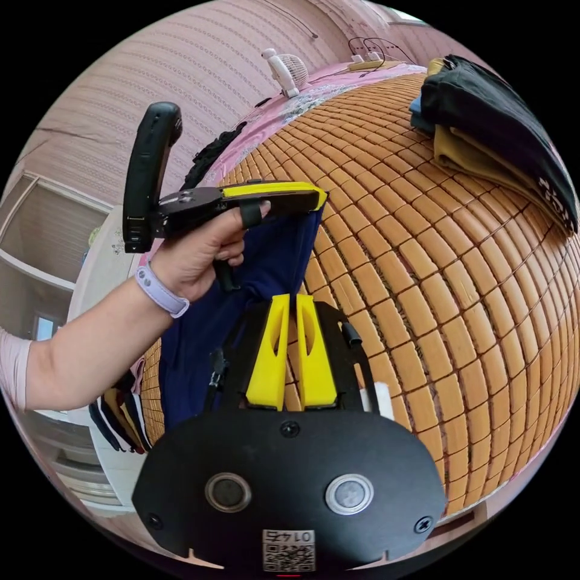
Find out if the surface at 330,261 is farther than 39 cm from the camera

no

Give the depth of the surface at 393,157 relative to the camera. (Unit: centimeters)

Looks like 16.1 cm.

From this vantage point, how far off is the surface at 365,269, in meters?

I'd say 0.157 m.

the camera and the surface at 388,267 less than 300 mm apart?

yes

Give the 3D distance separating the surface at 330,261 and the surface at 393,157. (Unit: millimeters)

Straight line: 180 mm.

